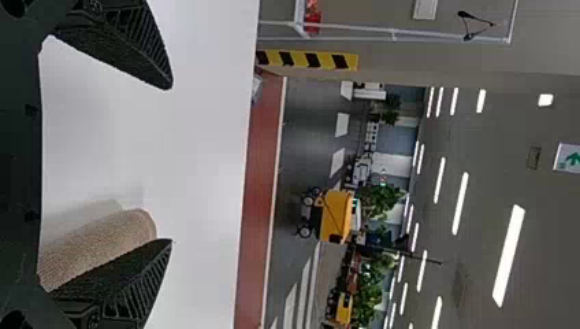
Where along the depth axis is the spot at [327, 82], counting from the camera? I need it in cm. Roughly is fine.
516 centimeters
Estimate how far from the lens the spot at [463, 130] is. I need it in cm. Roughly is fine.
659 centimeters
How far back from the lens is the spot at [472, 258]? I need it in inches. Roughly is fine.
187 inches
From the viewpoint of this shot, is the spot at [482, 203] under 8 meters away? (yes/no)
Yes
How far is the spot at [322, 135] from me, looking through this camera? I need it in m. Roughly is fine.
5.35 meters
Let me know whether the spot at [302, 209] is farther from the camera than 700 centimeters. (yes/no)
No
